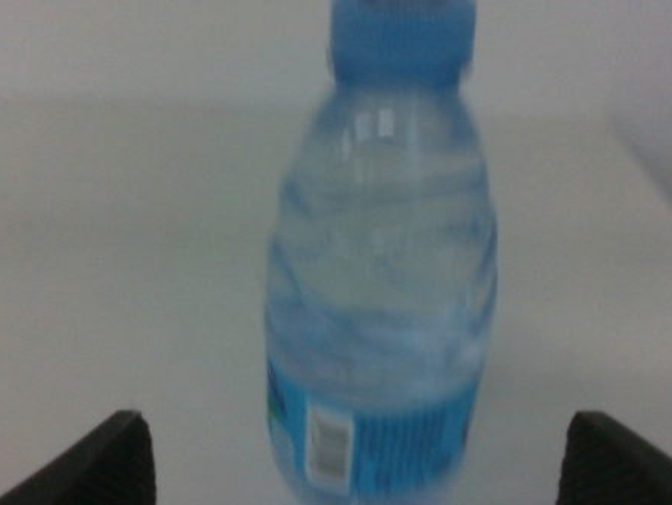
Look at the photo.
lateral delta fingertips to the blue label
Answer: 8 millimetres right
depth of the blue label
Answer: 194 millimetres
